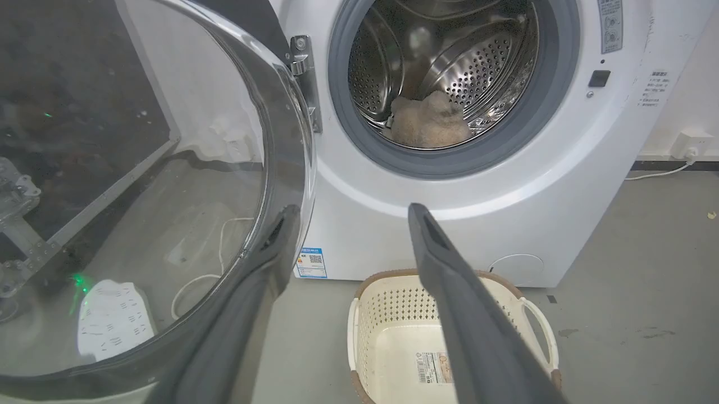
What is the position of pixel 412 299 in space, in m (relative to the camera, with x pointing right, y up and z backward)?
(0.110, -0.215, -0.566)

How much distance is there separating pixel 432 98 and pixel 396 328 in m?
0.496

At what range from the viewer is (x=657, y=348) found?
516mm

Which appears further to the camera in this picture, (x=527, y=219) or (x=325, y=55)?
(x=527, y=219)

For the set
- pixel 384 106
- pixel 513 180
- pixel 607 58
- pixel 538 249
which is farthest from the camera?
pixel 384 106

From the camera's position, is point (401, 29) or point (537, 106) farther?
point (401, 29)

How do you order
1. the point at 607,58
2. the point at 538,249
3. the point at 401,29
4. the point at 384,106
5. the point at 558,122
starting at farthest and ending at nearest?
1. the point at 384,106
2. the point at 401,29
3. the point at 538,249
4. the point at 558,122
5. the point at 607,58

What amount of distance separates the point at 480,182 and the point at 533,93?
159mm

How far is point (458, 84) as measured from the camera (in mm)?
711

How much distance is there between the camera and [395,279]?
1.742ft

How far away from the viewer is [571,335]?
22.01 inches

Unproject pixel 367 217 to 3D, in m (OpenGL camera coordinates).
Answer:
(0.017, -0.043, -0.534)

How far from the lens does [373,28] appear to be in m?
0.676

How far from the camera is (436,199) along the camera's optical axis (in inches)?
20.12

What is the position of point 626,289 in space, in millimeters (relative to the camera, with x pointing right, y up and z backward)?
(640, -224, -625)

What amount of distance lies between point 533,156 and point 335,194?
341 millimetres

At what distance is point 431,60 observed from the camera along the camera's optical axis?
2.340 feet

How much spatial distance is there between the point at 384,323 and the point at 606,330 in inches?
18.65

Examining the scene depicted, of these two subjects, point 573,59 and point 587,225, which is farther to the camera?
point 587,225

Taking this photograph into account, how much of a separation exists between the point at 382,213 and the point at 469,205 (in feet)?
0.533

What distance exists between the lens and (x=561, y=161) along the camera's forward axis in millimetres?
439

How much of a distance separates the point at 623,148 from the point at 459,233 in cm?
28.5

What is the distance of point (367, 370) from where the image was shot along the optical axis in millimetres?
514
